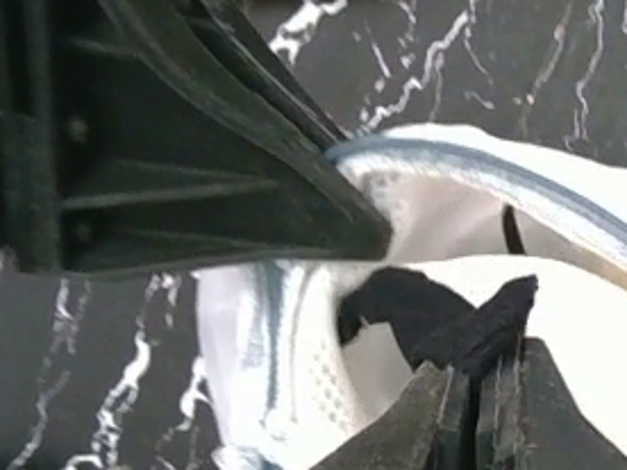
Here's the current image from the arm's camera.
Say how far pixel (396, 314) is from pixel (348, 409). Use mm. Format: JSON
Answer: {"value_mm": 28}
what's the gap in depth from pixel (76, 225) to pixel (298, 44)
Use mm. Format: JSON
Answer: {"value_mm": 216}
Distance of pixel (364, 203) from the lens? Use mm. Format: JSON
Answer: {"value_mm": 242}
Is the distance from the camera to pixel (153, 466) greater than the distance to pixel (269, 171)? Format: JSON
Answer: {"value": true}
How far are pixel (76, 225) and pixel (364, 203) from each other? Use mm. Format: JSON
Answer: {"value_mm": 64}
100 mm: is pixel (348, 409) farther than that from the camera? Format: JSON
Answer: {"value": true}
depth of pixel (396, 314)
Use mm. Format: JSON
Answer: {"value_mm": 258}
